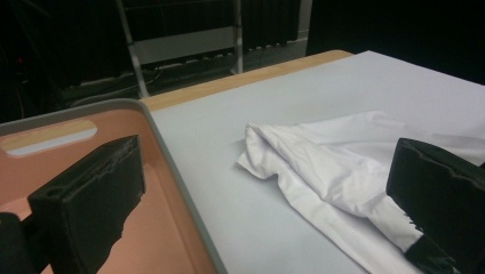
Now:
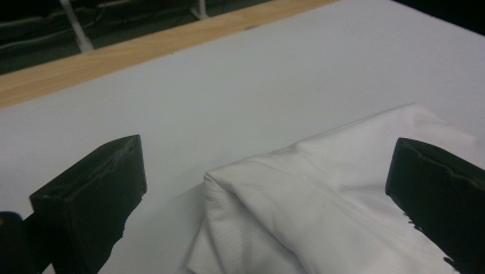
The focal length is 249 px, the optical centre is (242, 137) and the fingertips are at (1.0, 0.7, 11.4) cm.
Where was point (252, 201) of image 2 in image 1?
[269, 137]
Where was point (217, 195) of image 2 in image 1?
[252, 134]
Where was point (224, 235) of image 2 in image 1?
[254, 151]
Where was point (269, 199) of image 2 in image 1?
[278, 139]
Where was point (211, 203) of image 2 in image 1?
[248, 138]
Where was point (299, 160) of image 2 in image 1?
[297, 129]
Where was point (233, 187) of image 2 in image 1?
[260, 130]
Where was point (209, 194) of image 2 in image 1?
[248, 133]
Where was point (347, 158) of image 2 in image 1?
[325, 131]
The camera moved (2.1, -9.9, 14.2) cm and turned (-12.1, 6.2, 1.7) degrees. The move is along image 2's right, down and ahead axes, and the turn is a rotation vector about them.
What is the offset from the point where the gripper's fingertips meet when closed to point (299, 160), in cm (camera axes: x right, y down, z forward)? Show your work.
In image 1: (297, 129)
Lens distortion: small
With the camera's turn undone = (297, 129) rotated by (12.1, -6.2, -1.7) degrees = (269, 75)
Disparity in y = 75 - 160 = -85 px
Pixels from centre = 75 - 137 = -62 px
Depth = (focal length * move down - pixels from centre * move ahead) / disparity = (249 * (-9.9) - (-62) * 14.2) / (-85) = (-2465.1 - (-880.4)) / (-85) = -1584.7 / (-85) = 18.6 cm
Right of the camera = (x - centre x) * depth / focal length = (299 - 242) * 18.6 / 249 = 4.3 cm
Down from the camera = (y - centre y) * depth / focal length = (160 - 137) * 18.6 / 249 = 1.7 cm
From the fingertips = (right, down, depth) - fingertips = (4.3, 1.7, 18.6) - (1.0, 0.7, 11.4) = (3.3, 1.0, 7.2) cm
Between the fingers? no
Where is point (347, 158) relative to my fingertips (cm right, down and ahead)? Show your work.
In image 1: (325, 131)
Lens distortion: small
With the camera's turn undone = (325, 131) rotated by (12.1, -6.2, -1.7) degrees = (297, 76)
Disparity in y = 76 - 158 = -82 px
Pixels from centre = 76 - 137 = -61 px
Depth = (focal length * move down - pixels from centre * move ahead) / disparity = (249 * (-9.9) - (-61) * 14.2) / (-82) = (-2465.1 - (-866.2)) / (-82) = -1598.9 / (-82) = 19.5 cm
Right of the camera = (x - centre x) * depth / focal length = (347 - 242) * 19.5 / 249 = 8.2 cm
Down from the camera = (y - centre y) * depth / focal length = (158 - 137) * 19.5 / 249 = 1.6 cm
From the fingertips = (right, down, depth) - fingertips = (8.2, 1.6, 19.5) - (1.0, 0.7, 11.4) = (7.2, 0.9, 8.1) cm
Between the fingers? no
